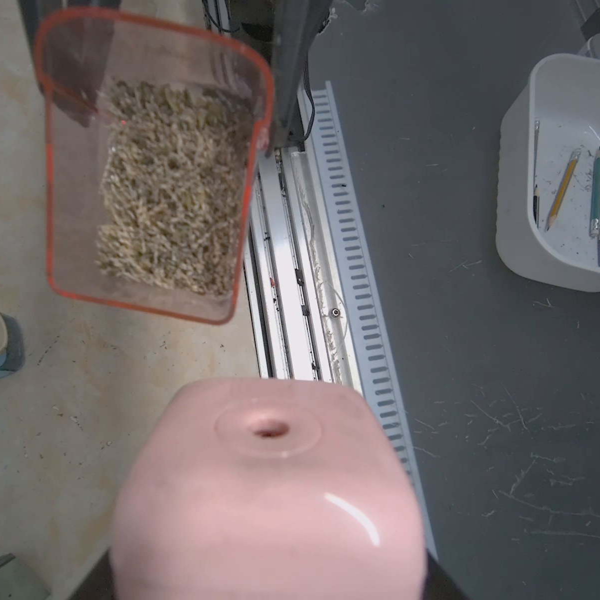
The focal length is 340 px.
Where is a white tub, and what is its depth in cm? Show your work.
Pixel: (598, 103)
Opposite edges: (591, 291), (599, 60)
Size in pixels = sqrt((599 - 591)**2 + (291 - 60)**2) = 231 px
True size ~ 26.6 cm
Distance = focal length * true size / size in pixels = 340 * 26.6 / 231 = 39.2 cm
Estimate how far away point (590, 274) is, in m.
0.36
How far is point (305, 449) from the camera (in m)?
0.06
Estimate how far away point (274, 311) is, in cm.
40.1
